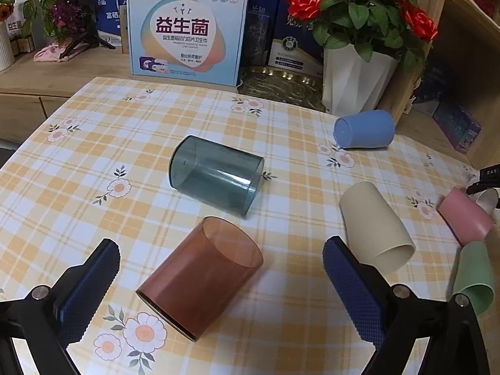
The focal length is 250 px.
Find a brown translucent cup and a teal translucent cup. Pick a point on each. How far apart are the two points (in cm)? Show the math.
Brown translucent cup: pixel (190, 289), depth ≈ 16.7 cm
Teal translucent cup: pixel (222, 176), depth ≈ 25.2 cm
Gap across the image ≈ 8.3 cm
Depth gap = 25.2 − 16.7 = 8.5 cm
Straight-line distance = √(gap across the image² + depth gap²) = √(8.3² + 8.5²) = 11.9 cm
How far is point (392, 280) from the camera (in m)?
0.233
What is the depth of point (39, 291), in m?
0.063
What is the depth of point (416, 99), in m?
0.638
